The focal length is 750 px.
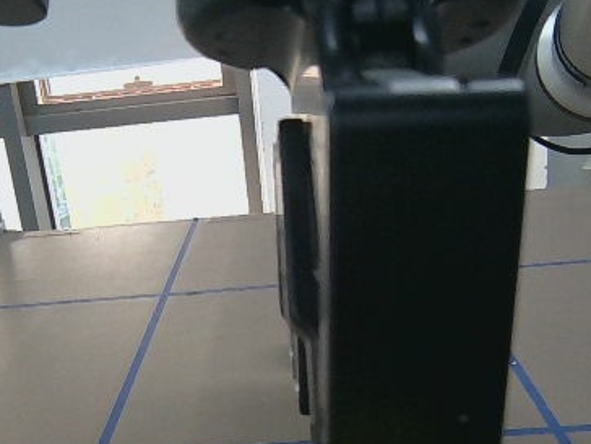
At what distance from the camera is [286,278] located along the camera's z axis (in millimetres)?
165

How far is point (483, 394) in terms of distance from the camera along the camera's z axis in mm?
132

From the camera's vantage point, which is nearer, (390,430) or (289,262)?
(390,430)

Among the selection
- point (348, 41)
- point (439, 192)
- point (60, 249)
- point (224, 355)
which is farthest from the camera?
point (60, 249)

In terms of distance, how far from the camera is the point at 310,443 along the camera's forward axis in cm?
64.9

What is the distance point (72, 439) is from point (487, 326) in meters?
0.63

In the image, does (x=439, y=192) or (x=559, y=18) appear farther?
(x=559, y=18)

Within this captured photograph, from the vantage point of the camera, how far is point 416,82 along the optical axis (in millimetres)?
123

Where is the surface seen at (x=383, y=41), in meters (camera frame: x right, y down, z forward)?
(0.017, -0.035, 0.151)

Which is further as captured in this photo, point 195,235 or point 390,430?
point 195,235

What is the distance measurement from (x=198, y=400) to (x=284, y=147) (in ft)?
1.97

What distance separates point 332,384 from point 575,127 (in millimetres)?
423

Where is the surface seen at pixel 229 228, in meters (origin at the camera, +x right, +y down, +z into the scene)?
(-0.116, 0.012, 1.325)

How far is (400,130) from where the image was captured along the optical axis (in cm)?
12.0

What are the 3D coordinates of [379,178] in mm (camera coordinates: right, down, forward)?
(13, -7, 121)

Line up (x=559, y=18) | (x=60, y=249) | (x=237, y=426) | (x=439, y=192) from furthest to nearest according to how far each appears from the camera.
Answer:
1. (x=60, y=249)
2. (x=237, y=426)
3. (x=559, y=18)
4. (x=439, y=192)

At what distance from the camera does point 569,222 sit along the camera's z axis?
47.58 inches

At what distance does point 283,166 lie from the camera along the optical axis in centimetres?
17.5

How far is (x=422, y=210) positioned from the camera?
12.2 cm

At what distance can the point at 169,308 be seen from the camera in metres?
0.98

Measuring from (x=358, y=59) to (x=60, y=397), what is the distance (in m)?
0.70

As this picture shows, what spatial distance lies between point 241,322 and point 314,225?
30.48 inches

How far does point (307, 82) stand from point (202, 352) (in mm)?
715
